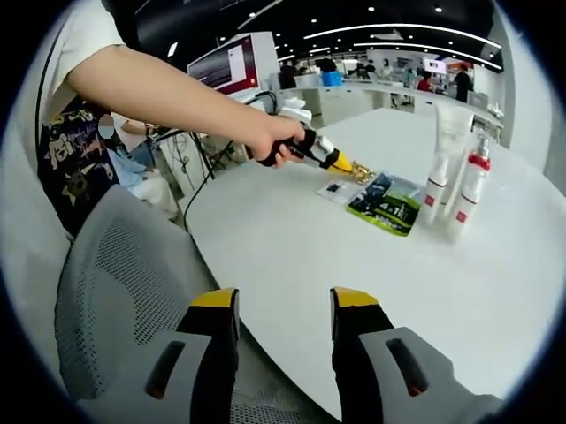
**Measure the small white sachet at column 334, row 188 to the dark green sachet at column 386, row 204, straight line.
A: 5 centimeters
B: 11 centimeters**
B

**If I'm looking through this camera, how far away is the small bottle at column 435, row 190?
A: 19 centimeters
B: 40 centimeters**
A

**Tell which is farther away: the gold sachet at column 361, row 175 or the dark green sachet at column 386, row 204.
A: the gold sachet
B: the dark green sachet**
A

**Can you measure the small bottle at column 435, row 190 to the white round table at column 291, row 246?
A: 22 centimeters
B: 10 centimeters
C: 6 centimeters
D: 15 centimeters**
A

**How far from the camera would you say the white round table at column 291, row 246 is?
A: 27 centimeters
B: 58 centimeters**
A

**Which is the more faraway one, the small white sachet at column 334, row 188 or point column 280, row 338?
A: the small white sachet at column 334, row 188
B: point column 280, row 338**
A

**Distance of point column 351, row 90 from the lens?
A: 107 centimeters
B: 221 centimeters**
B

